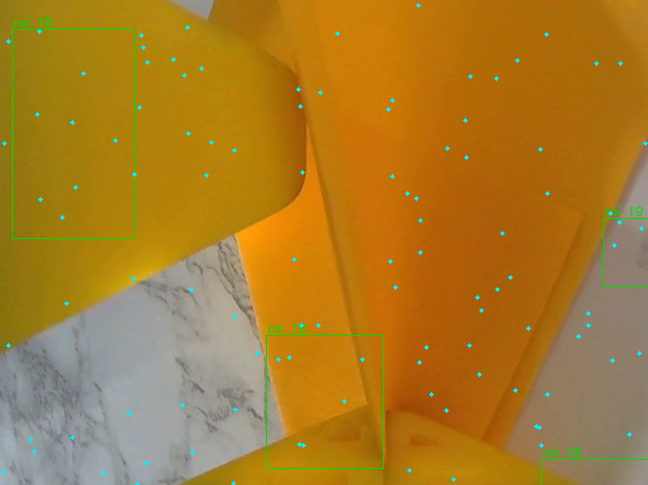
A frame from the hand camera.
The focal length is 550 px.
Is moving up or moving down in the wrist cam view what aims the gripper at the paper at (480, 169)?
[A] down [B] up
B

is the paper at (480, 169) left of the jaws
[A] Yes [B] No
B

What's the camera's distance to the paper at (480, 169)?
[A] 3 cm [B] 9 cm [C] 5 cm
B

